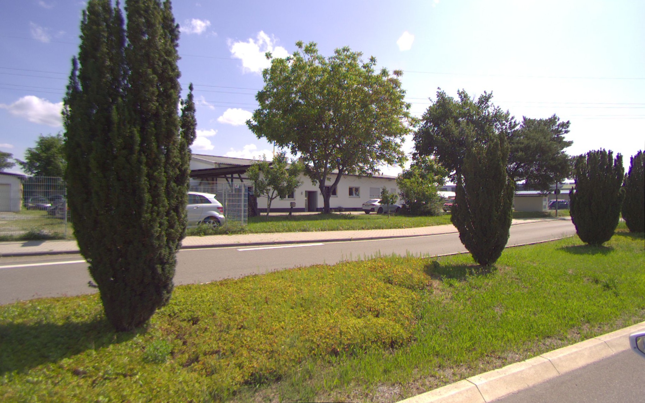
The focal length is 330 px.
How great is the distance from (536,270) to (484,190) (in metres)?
1.94

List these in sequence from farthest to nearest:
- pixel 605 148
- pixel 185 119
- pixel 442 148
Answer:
pixel 442 148 > pixel 605 148 > pixel 185 119

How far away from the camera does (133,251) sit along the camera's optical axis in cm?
300

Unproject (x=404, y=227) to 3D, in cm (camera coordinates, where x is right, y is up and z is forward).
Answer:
(392, -114, 1634)

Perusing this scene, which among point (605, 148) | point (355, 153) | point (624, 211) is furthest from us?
point (355, 153)

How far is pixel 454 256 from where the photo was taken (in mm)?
8497

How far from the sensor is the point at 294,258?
8.42 meters

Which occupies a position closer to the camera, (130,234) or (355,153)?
(130,234)

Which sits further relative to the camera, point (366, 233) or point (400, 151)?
point (400, 151)

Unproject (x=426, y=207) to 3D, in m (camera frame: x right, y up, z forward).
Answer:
(8.44, -0.29, 27.49)

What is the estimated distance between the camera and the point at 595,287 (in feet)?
18.8

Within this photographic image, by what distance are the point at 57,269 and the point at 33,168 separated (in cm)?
3827

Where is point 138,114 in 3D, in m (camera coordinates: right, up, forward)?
(-1.73, 0.80, 3.08)

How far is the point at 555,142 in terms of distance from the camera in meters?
31.5

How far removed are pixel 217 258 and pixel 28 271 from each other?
3557mm

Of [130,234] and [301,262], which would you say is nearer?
[130,234]

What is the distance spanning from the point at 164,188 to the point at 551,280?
21.9 feet

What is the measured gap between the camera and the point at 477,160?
23.8 feet

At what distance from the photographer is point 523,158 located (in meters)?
32.5

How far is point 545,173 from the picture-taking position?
32870mm

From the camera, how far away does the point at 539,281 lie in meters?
5.88

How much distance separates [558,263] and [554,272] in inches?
45.7

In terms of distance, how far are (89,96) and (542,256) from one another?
32.4 feet
